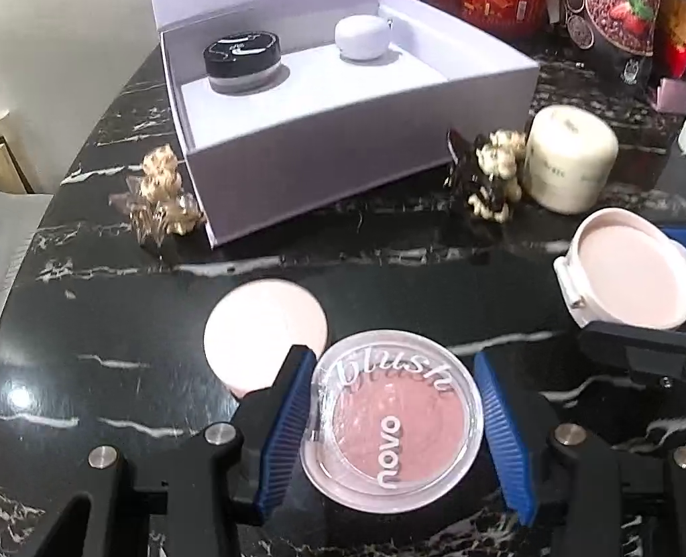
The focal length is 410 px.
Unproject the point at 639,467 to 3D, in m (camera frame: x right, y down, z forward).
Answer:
(0.060, 0.042, 0.064)

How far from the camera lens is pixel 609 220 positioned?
141 mm

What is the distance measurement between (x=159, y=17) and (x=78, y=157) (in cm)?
13.8

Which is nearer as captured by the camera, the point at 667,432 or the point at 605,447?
the point at 605,447

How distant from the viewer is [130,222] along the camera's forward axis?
22.9 cm

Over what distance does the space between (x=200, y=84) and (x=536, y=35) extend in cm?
38.5

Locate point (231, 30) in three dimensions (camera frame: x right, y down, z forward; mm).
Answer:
(-108, -218, 314)

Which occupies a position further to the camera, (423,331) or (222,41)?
(222,41)

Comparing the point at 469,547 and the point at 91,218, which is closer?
the point at 469,547

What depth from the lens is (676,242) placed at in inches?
5.21

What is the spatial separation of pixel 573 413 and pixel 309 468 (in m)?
0.113

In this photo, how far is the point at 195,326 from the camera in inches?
7.28

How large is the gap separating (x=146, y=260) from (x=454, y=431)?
0.181 meters

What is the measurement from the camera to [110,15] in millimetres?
481

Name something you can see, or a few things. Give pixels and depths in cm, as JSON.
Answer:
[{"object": "small white case", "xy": [360, 39], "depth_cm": 31.0}, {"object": "gold ornament", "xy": [161, 204], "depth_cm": 19.4}, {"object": "open lilac gift box", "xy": [343, 116], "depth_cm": 18.9}, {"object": "black-lidded jar", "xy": [242, 59], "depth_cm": 28.5}, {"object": "black marble table", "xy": [94, 317], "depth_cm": 18.9}, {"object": "pink round puck", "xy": [267, 330], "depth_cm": 15.6}]

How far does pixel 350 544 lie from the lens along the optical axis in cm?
12.7

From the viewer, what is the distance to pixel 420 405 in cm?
11.2

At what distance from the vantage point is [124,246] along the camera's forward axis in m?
0.218
